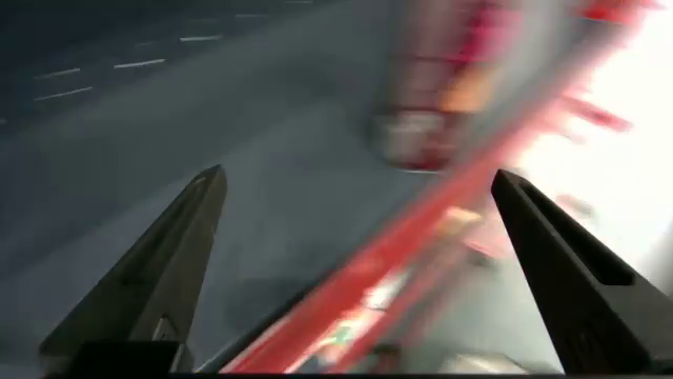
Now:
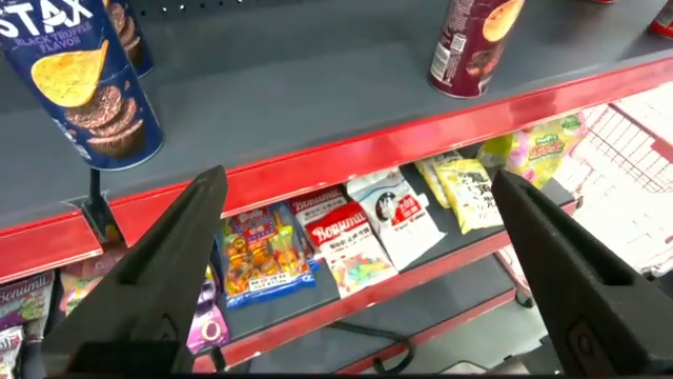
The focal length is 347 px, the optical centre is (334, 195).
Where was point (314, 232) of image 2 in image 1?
hidden
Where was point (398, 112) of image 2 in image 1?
[363, 220]
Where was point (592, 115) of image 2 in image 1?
hidden
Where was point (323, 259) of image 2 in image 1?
hidden
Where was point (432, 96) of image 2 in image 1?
[394, 179]
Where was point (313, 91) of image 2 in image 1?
[245, 217]
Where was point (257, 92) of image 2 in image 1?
hidden
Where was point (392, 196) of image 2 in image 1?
hidden
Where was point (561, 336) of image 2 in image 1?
on the gripper
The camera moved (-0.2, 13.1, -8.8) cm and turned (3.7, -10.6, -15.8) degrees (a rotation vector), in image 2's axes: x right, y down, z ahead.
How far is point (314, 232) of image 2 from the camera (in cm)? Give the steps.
Same point in image 1: hidden, so can't triangulate
Depth ~ 68.3 cm
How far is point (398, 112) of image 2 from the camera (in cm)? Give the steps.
Same point in image 1: (363, 220)
Lens distortion: small
With the camera's turn undone = (363, 220) rotated by (-3.7, 10.6, 15.8) degrees = (418, 260)
Shift in y = 260 - 112 = 148 px
Pixels from centre = 260 - 195 = 65 px
Depth = (focal length * move down - pixels from centre * move ahead) / shift = (347 * 13.1 - 65 * (-8.8)) / 148 = (4545.7 - (-572)) / 148 = 5117.7 / 148 = 34.6 cm
